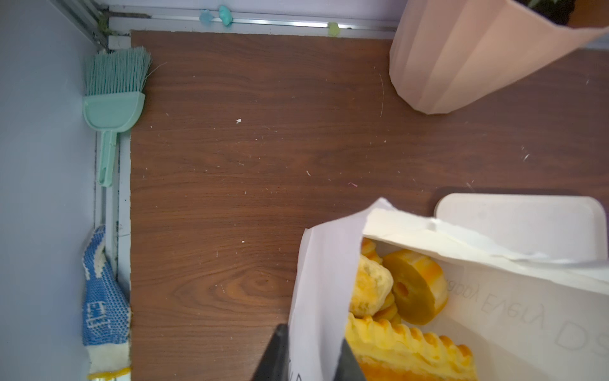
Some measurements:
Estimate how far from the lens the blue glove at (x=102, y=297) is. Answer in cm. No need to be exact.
31 cm

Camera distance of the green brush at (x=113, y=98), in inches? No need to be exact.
13 in

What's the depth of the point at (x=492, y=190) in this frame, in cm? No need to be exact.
37 cm

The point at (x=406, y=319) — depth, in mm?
251 mm

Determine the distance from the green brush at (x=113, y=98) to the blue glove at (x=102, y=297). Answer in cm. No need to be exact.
28 cm

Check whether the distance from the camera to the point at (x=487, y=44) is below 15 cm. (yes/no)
no

